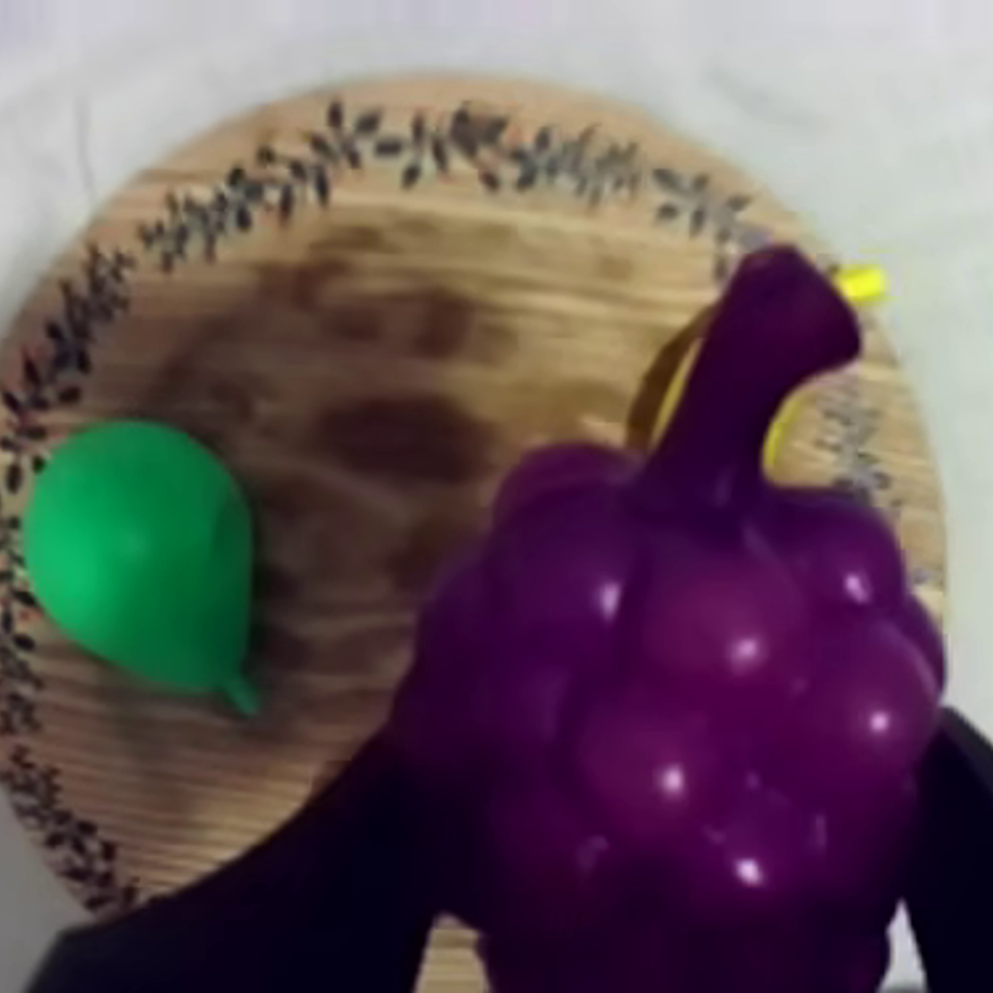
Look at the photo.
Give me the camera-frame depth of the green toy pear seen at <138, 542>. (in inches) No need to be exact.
9in.

